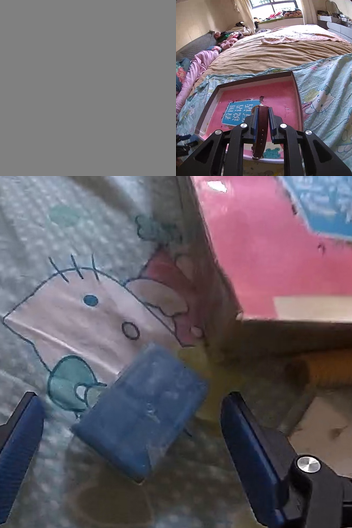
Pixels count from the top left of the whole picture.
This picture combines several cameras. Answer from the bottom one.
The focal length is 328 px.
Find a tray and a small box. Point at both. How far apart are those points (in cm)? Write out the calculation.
Tray: at (205, 236), depth ≈ 13.0 cm
Small box: at (141, 414), depth ≈ 10.5 cm
Gap across the image ≈ 7.1 cm
Depth gap = 13.0 - 10.5 = 2.5 cm
Distance = sqrt(gap across the image^2 + depth gap^2) = sqrt(7.1^2 + 2.5^2) = 7.5 cm
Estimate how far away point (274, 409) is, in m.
0.128
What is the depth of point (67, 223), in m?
0.166
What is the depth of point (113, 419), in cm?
10.4
